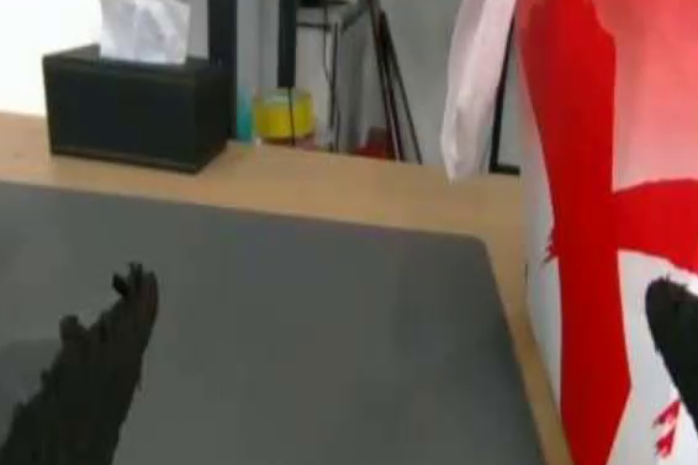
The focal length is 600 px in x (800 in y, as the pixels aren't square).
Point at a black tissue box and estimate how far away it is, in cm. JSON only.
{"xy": [135, 112], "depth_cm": 74.3}
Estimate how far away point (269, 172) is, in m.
0.784
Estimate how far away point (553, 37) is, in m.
0.307
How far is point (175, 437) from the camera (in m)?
0.374
